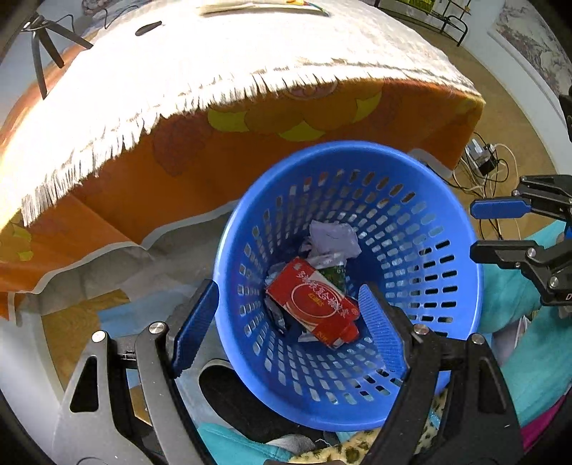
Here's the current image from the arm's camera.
To grasp the red carton, the gripper must open about 7.7 centimetres.
The z-distance from the camera to the bed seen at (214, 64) is 13.4 centimetres.
The camera's distance to the red carton comes out to 31.1 centimetres.
